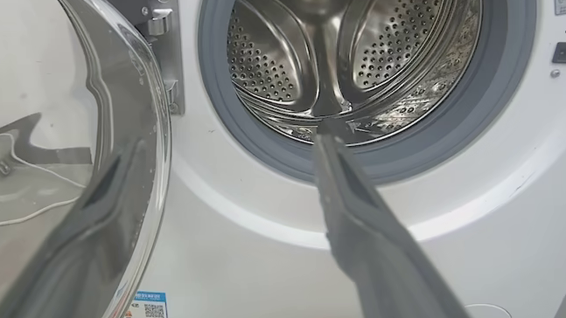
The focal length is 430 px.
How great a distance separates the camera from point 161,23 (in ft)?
1.327

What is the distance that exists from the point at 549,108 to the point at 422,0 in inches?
15.11

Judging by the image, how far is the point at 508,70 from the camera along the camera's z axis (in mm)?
463

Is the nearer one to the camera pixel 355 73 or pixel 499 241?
pixel 499 241

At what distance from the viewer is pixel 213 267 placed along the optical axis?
568 millimetres

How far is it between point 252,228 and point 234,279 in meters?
0.090

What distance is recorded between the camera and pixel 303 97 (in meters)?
0.871

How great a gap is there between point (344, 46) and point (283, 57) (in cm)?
11.8

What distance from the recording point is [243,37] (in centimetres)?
79.2

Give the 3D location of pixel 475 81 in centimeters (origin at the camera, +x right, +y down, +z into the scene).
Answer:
(21.2, -8.6, 49.0)

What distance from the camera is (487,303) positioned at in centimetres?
61.2

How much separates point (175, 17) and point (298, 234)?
302mm

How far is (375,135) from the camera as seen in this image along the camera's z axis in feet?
1.796

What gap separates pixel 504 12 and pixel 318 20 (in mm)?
415

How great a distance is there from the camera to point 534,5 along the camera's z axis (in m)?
0.430

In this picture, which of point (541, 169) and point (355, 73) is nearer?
point (541, 169)

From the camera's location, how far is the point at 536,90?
47.7 centimetres

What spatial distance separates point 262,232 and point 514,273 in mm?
328

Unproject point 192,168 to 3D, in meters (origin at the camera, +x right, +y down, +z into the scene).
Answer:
(-0.109, 0.011, 0.510)

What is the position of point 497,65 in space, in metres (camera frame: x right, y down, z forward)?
(0.224, -0.098, 0.465)
